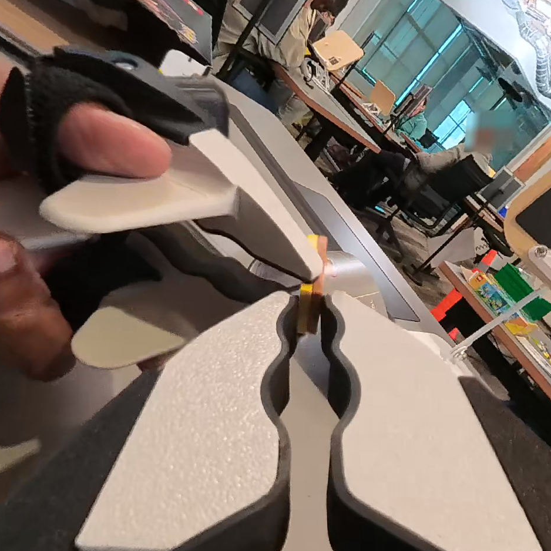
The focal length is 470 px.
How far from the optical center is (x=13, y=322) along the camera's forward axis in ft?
0.476

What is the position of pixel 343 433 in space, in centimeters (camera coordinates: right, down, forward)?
(1.2, 2.8, 7.9)

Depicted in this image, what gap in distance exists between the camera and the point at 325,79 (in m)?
3.361

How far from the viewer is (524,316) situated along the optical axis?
5.521 feet

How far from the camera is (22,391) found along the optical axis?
197mm

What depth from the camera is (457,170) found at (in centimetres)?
373.3

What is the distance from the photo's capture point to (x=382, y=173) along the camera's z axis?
13.818 ft

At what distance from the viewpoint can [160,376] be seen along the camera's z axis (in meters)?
0.094

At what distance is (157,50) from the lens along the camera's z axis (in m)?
0.625

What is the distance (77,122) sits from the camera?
134 mm
